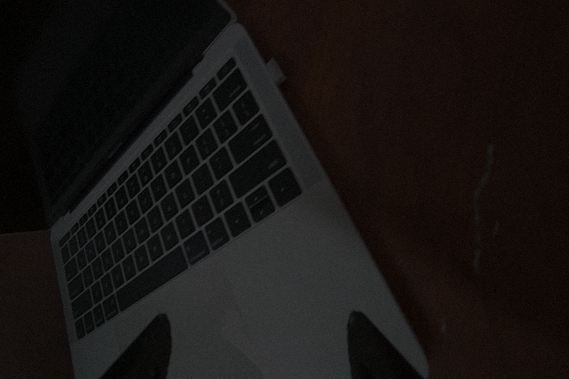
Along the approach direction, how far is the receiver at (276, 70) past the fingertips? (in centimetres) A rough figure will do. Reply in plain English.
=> Counting only the direction the gripper points, the receiver at (276, 70) is ahead of the jaw tips by 11 cm.
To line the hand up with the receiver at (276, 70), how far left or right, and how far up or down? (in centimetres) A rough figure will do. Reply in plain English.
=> The alignment correction needed for the receiver at (276, 70) in the end effector's frame is 1 cm to the right and 7 cm up.
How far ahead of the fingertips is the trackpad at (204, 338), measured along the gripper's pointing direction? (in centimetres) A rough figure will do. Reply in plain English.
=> Along the tool axis, the trackpad at (204, 338) sits beyond the tool tip by 5 cm.
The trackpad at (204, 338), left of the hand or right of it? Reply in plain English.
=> To line up with the trackpad at (204, 338), the gripper must shift left.
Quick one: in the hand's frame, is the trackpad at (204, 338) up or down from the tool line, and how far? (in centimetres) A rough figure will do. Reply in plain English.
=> On the wrist cam picture, the trackpad at (204, 338) is away from where the fingers aim, vertically, by 8 cm down.
